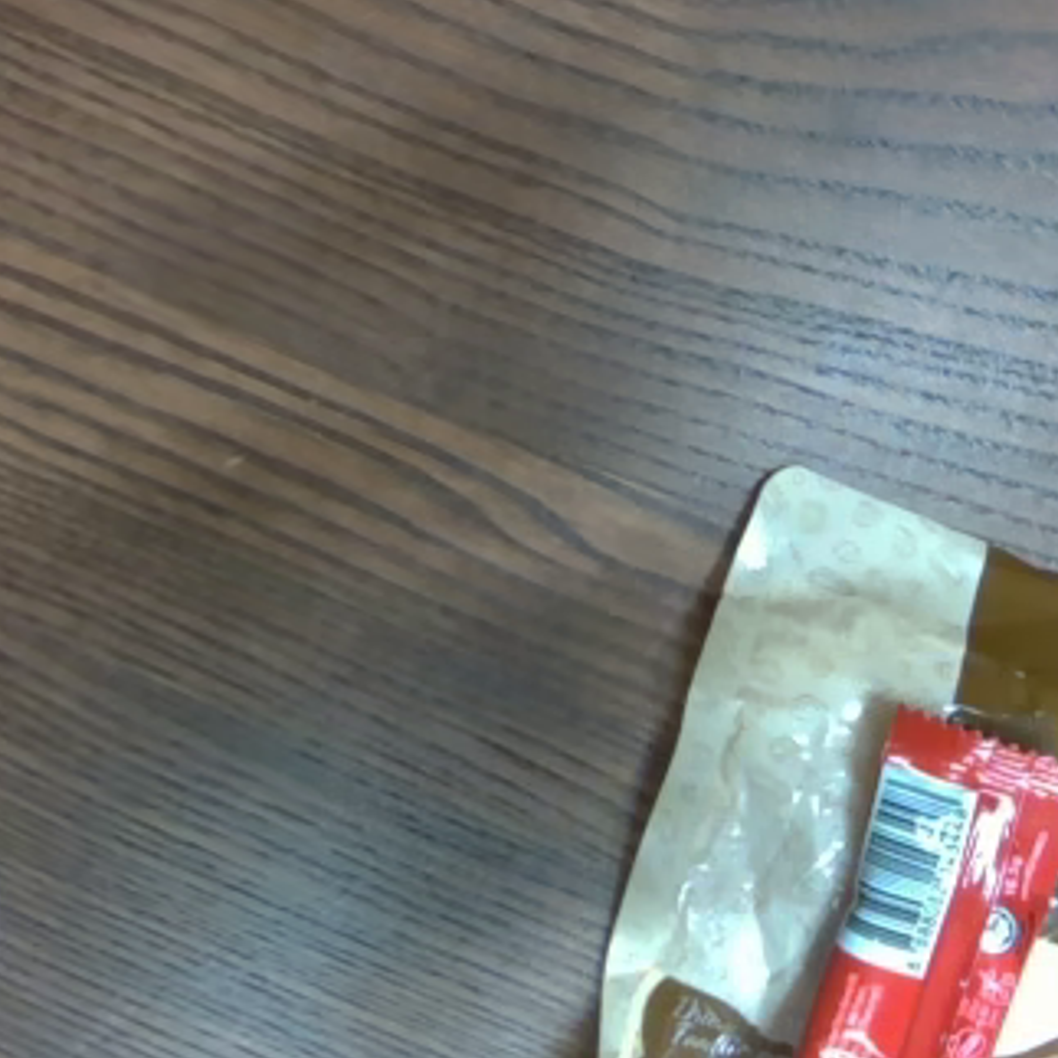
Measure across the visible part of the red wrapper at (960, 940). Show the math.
Real size ≈ 2.9 cm
Endpoints: (852, 903), (1022, 962)
Size in pixels = √((1022 − 852)² + (962 − 903)²) = 180 px
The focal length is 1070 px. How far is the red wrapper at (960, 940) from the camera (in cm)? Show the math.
Distance = focal length × real size / size in pixels = 1070 × 2.9 / 180 = 17.2 cm
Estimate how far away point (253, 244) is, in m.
0.20
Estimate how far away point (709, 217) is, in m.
0.20
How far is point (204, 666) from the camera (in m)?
0.21
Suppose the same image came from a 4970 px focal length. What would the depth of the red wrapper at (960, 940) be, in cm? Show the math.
Distance = focal length × real size / size in pixels = 4970 × 2.9 / 180 = 80.1 cm
